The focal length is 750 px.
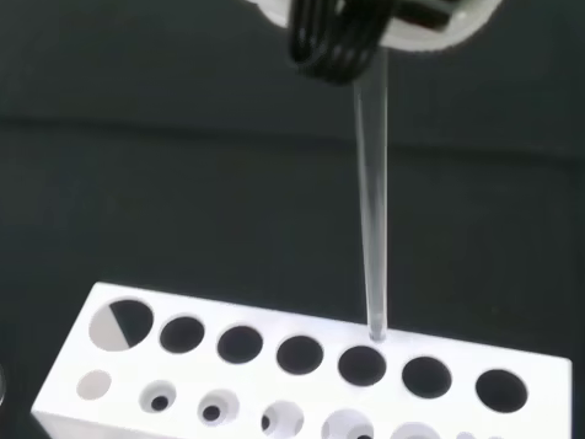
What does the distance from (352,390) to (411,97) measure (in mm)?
314

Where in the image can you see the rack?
(307,407)

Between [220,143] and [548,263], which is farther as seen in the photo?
[220,143]

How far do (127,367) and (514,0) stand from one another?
48.7cm

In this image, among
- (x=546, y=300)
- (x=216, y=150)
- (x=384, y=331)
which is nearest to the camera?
(x=384, y=331)

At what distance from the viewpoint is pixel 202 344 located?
0.352 metres

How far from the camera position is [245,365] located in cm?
34.4

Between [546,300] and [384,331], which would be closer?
[384,331]

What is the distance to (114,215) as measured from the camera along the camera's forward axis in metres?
0.530

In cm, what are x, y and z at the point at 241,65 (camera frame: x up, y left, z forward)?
(12.9, 4.3, 62.8)

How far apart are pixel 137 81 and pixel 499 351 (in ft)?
1.322

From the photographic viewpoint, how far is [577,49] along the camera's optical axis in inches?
23.91

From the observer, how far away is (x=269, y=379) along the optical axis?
33.8 cm

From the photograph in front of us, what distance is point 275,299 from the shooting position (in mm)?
474

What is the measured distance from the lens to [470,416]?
319mm

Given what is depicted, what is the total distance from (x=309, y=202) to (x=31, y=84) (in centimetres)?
27.3

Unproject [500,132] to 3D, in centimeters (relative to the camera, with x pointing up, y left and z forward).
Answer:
(6.5, -15.4, 55.3)

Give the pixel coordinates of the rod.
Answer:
(370, 207)

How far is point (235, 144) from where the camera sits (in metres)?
0.567
